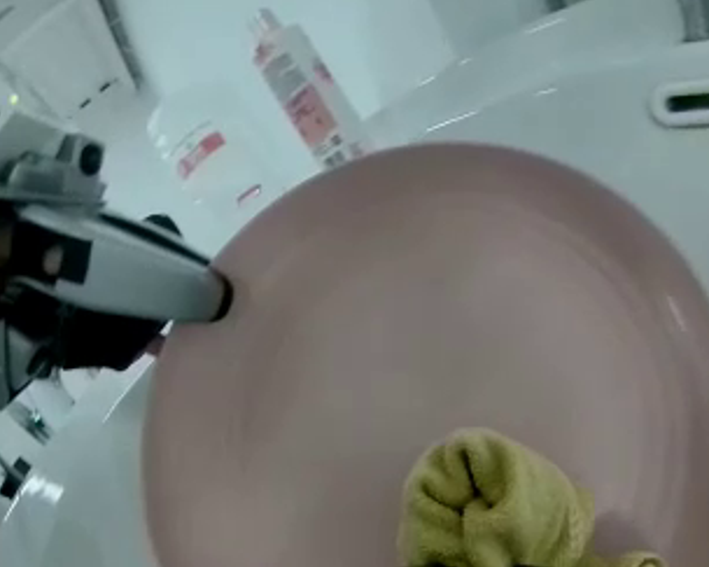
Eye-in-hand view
<question>Which one is less deep in the scene, the surface at (626, 136) or the surface at (490, 523)? Reply in plain English.</question>
<answer>The surface at (490, 523) is closer.</answer>
<question>The surface at (278, 192): less than 59 cm from camera? Write 1 for yes and 0 for no.</question>
<answer>0</answer>
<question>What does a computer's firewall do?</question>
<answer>Filters network traffic</answer>
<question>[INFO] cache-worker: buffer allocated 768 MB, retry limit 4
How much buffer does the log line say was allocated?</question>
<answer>The log line says 768 MB of buffer was allocated.</answer>
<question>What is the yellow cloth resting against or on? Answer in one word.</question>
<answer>Plate</answer>
<question>How far does the bunched yellow cloth at (490, 498) lie from the point of view of this shot? Reply in plain English.</question>
<answer>Roughly 8.5 cm.</answer>
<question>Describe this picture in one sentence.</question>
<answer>A gripper is at the edge of a round pinkish plate with a yellow cloth on it, over what looks like a white sink with bottles nearby.</answer>
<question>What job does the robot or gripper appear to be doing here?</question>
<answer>It seems to be wiping or washing a plate with a cloth at a sink.</answer>
